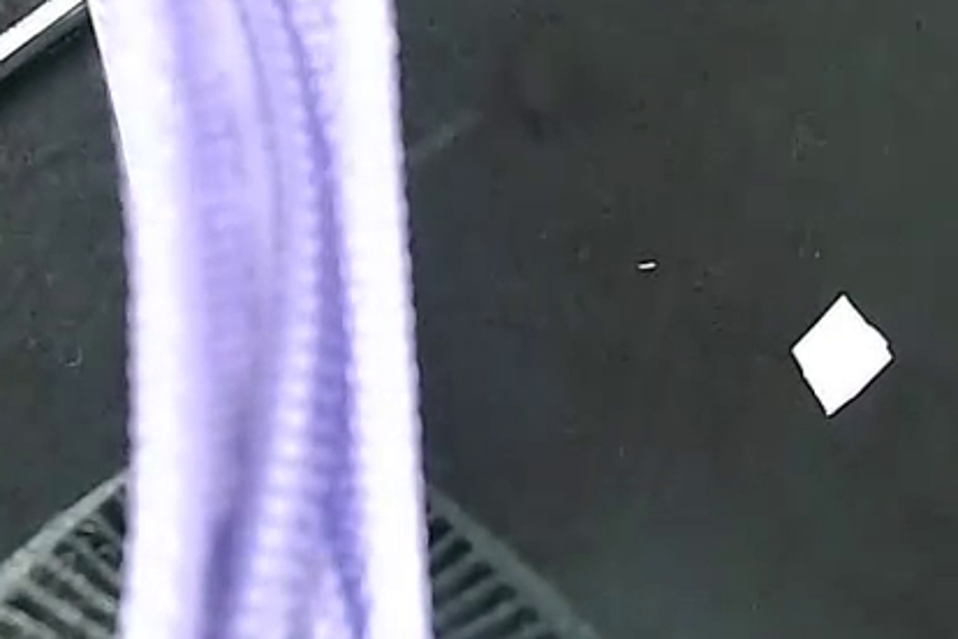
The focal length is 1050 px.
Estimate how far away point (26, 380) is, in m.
0.248
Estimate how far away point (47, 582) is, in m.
0.102
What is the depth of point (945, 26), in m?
0.265
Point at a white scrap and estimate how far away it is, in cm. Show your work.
Position in the image: (843, 355)
Edge pixels: (810, 385), (870, 324)
Span in pixels = sqrt((870 - 810)^2 + (385 - 324)^2) = 86 px
Actual span ≈ 2.2 cm
Depth = focal length * actual span / span in pixels = 1050 * 2.2 / 86 = 26.9 cm
